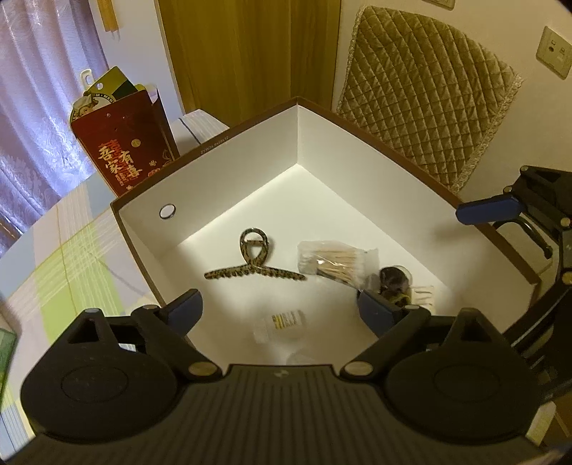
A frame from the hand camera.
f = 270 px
| the spot at pixel column 473, row 325 vs the spot at pixel column 217, row 339 farther | the spot at pixel column 217, row 339 |
| the spot at pixel column 139, row 143 depth | 28 cm |
| the spot at pixel column 84, row 81 camera distance | 21 cm |
| the spot at pixel column 260, row 192 depth | 36 cm |
| 3D distance between the spot at pixel column 68, row 156 and the spot at pixel column 84, row 81 | 113 cm |
| the spot at pixel column 219, row 149 vs the spot at pixel column 68, row 156 farther | the spot at pixel column 68, row 156 |
